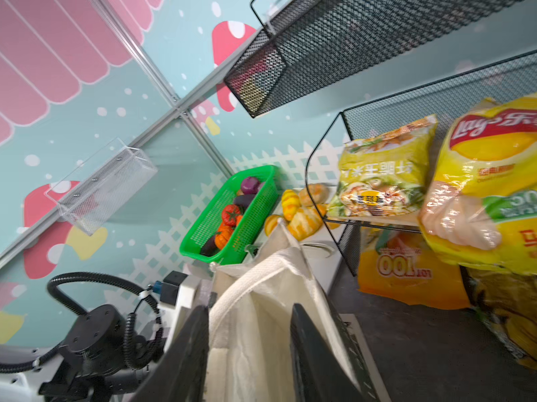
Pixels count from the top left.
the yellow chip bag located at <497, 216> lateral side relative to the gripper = right
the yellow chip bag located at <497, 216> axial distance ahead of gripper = 9 centimeters
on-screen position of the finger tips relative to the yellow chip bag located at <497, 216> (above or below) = below
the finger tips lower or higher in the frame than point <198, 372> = higher
